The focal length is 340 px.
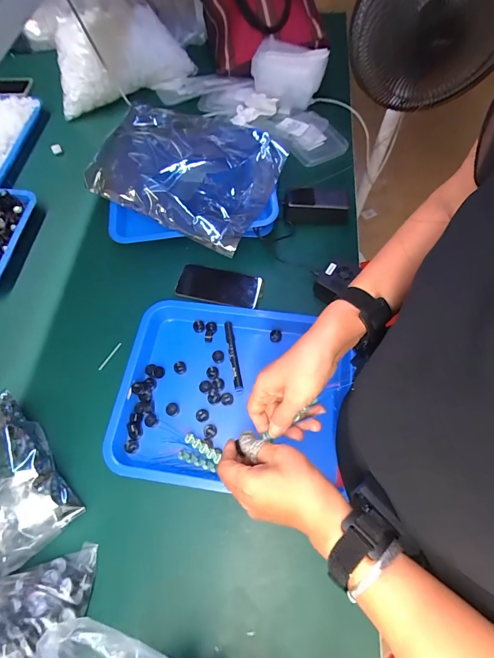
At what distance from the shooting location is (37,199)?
2.368 feet

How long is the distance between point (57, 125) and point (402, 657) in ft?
3.380

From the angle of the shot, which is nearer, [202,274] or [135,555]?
[135,555]

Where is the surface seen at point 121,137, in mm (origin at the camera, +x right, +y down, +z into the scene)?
(-244, -373, 661)

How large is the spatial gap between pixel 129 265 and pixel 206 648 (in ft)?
1.992

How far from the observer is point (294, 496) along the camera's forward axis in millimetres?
308

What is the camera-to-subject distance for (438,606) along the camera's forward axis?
0.240m

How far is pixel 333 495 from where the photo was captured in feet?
1.004

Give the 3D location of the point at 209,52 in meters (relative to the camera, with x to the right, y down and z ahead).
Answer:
(-0.097, -0.720, 0.885)

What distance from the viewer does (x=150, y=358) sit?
1.960ft

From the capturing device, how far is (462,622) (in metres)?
0.230

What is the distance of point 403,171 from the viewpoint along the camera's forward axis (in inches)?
62.02

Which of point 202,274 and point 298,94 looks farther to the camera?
point 298,94

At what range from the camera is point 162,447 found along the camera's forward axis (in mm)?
539

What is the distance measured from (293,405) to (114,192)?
1.830 feet

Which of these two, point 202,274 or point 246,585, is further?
point 202,274

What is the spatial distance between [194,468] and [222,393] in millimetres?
123

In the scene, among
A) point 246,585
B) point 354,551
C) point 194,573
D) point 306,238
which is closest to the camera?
point 354,551

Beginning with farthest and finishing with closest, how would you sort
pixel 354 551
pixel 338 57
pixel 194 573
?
pixel 338 57, pixel 194 573, pixel 354 551

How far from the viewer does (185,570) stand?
530 mm

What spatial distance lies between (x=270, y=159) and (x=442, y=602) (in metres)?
0.671

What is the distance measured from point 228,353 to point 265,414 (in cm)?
21.9

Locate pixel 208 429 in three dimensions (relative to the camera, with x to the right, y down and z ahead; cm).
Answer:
(-6.2, 16.2, 54.8)
